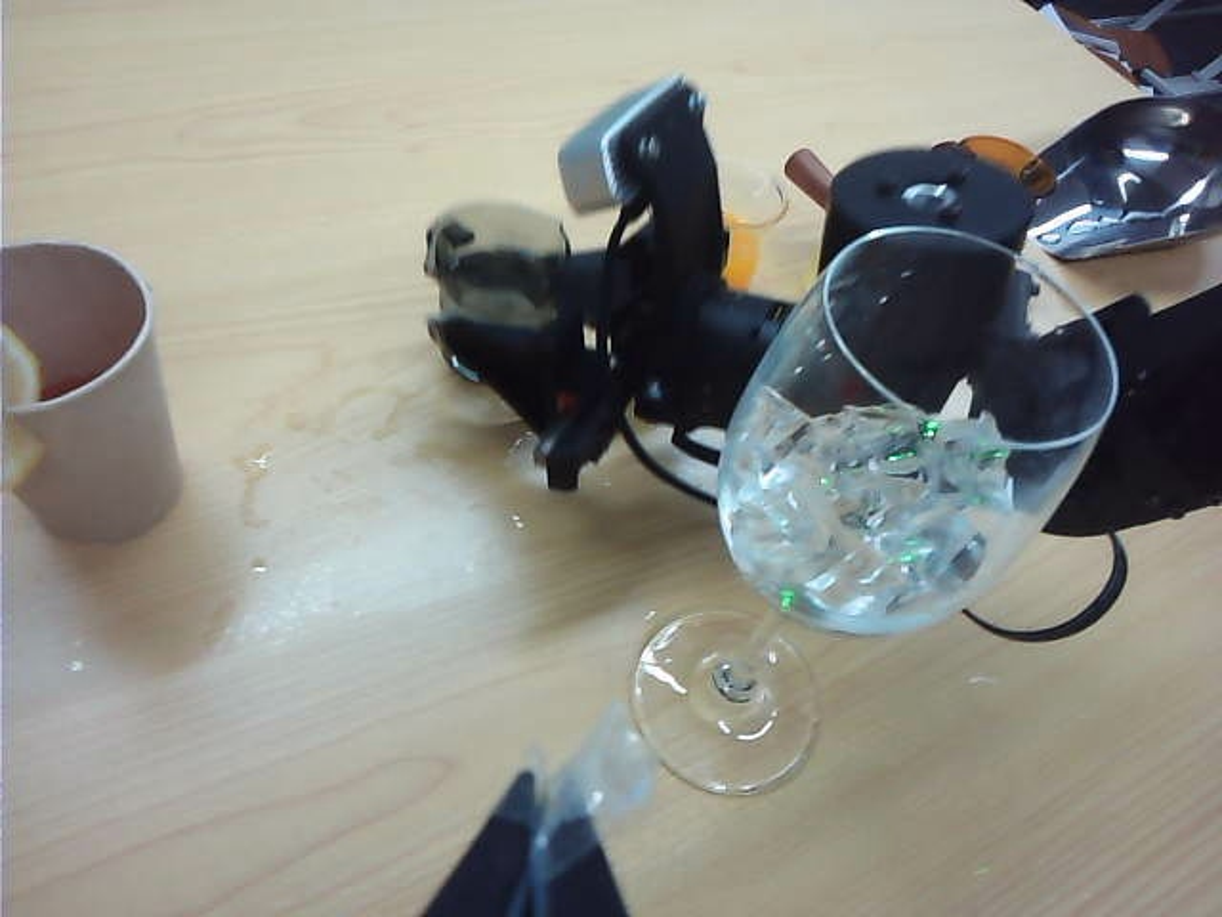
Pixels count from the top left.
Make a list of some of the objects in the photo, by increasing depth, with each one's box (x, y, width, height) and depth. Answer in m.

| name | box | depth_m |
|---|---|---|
| ice cube | [804, 544, 105, 73] | 0.213 |
| ice cube | [727, 504, 115, 90] | 0.219 |
| lemon slice | [0, 327, 44, 164] | 0.259 |
| paper cup | [0, 243, 181, 298] | 0.297 |
| metal scoop | [1029, 94, 193, 166] | 0.590 |

